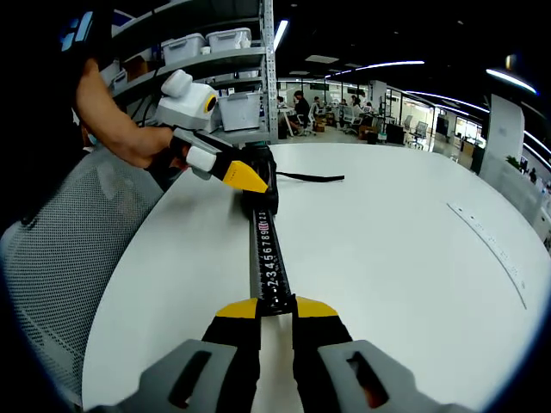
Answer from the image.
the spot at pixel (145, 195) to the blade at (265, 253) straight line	0.301 m
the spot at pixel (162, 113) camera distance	0.180 m
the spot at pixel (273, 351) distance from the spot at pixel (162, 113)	0.289 m
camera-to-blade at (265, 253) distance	0.153 m
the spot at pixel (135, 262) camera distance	0.174 m
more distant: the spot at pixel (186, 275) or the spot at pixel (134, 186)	the spot at pixel (134, 186)
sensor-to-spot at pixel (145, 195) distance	0.294 m
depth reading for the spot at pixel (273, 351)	0.105 m
